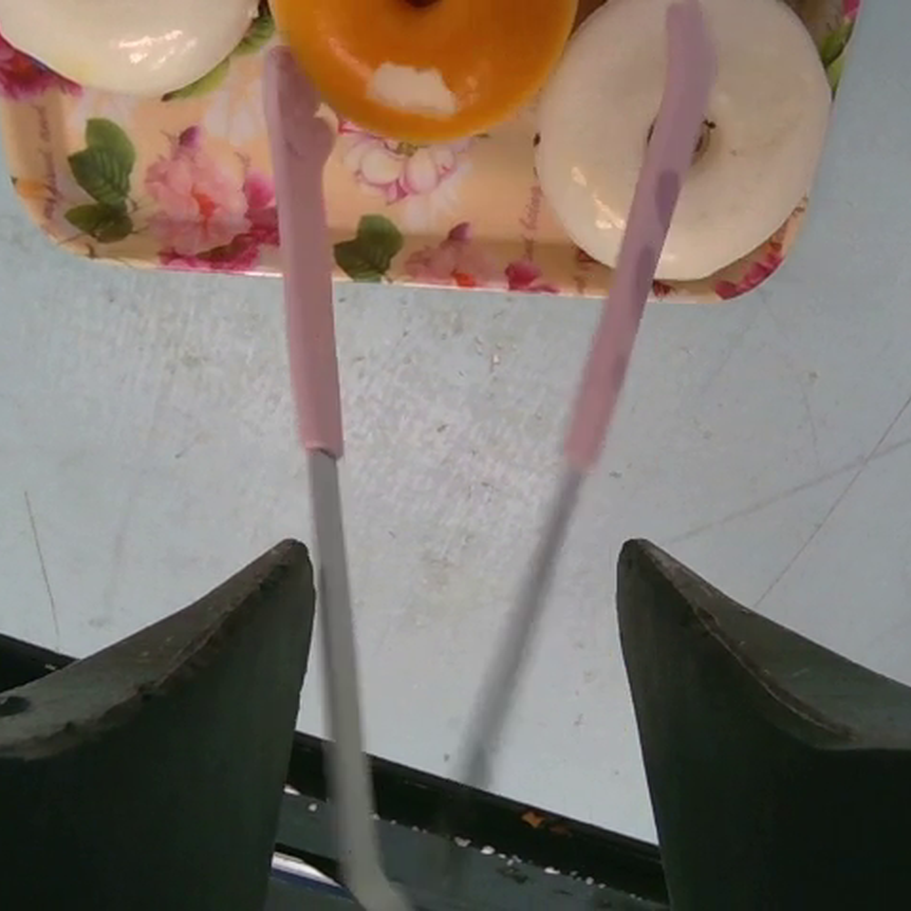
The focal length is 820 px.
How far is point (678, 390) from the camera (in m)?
0.262
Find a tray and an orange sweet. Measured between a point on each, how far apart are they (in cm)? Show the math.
Tray: pixel (141, 179), depth ≈ 23.1 cm
Orange sweet: pixel (426, 67), depth ≈ 18.3 cm
Offset across the image ≈ 8.4 cm
Depth offset = 23.1 − 18.3 = 4.8 cm
Straight-line distance = √(offset across the image² + depth offset²) = √(8.4² + 4.8²) = 9.7 cm
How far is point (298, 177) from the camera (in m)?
0.229
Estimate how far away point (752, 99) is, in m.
0.188
